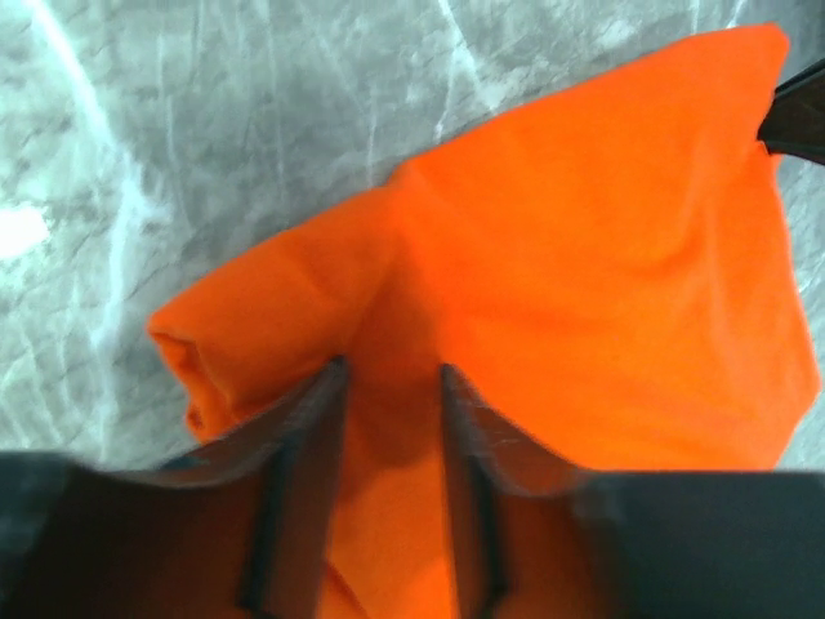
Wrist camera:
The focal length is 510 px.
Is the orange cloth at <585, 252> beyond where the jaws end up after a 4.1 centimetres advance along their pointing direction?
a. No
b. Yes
b. Yes
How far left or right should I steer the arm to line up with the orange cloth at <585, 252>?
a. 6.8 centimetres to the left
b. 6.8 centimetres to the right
b. 6.8 centimetres to the right
